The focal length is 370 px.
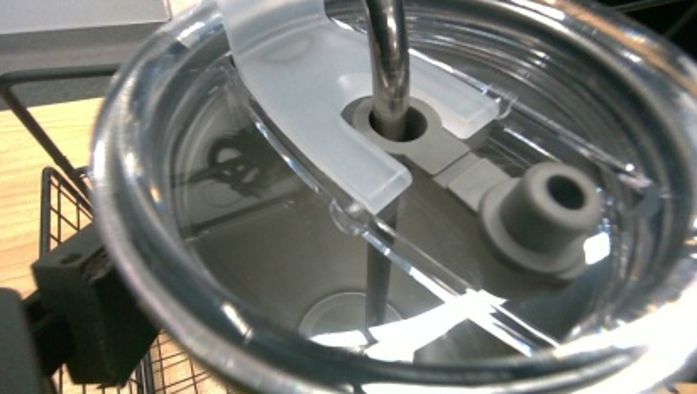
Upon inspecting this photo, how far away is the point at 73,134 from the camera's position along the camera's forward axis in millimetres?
268

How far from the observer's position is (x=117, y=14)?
139.2 cm

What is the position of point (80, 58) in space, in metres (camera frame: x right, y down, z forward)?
(-0.973, -0.503, 1.324)

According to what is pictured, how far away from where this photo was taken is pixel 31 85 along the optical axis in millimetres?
1209

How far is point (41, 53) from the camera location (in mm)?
1308

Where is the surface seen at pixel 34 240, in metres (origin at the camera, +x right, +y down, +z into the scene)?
(-0.183, 0.026, 0.212)

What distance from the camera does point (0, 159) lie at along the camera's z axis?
24.7 cm

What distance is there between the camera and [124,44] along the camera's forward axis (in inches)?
55.31

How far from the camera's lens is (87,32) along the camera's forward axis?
1.42m

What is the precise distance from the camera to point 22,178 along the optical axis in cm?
23.9

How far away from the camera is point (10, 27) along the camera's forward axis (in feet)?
4.24
